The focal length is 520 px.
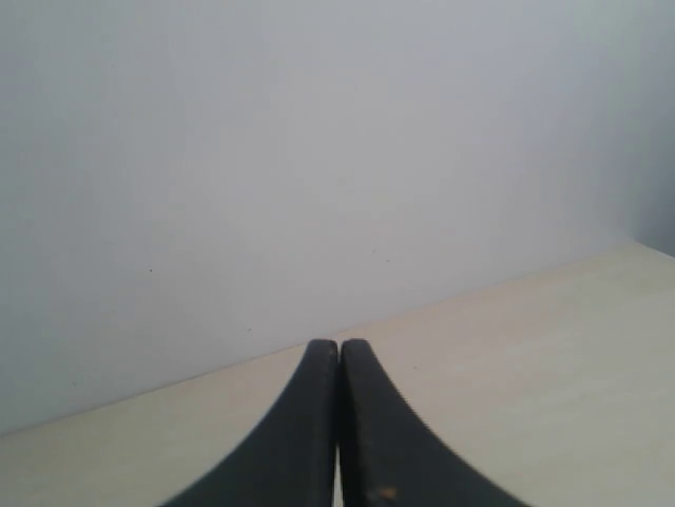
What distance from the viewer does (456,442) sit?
455 millimetres

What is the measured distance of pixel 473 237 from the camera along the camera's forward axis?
0.652 m

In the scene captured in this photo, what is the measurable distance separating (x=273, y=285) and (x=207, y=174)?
0.532 feet

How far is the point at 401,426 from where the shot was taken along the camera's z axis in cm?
8.1

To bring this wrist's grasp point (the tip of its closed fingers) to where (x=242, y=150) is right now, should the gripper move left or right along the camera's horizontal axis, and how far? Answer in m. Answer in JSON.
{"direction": "left", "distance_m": 0.102}

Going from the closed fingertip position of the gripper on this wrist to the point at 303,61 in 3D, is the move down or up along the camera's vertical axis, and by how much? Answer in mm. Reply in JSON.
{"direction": "up", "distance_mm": 204}

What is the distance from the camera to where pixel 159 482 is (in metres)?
0.518

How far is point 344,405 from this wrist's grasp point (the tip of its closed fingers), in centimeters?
2.2

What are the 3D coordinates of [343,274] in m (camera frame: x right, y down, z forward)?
(0.009, 0.052, 0.649)

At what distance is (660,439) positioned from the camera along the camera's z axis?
39.8 cm

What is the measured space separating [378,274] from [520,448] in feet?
0.910

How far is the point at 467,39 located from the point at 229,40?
242 millimetres

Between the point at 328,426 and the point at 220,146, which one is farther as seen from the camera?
the point at 220,146

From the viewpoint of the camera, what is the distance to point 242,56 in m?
0.511

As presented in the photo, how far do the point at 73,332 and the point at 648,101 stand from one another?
73.0 centimetres

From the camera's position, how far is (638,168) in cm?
64.3

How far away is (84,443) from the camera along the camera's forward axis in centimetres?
62.4

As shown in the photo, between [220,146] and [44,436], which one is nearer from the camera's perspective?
[220,146]

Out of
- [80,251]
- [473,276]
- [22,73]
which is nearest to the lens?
[22,73]

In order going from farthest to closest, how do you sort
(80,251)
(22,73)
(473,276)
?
(473,276) → (80,251) → (22,73)

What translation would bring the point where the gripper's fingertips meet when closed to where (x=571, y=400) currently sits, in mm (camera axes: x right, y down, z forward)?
(206, 115, 343)

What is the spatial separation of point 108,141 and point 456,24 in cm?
37.2

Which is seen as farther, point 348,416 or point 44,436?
point 44,436

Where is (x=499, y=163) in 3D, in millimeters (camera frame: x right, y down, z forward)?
(192, -81, 613)

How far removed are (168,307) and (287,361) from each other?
0.538 feet

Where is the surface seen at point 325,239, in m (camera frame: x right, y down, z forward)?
(-0.013, 0.008, 0.622)

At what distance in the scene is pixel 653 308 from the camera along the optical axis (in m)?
0.557
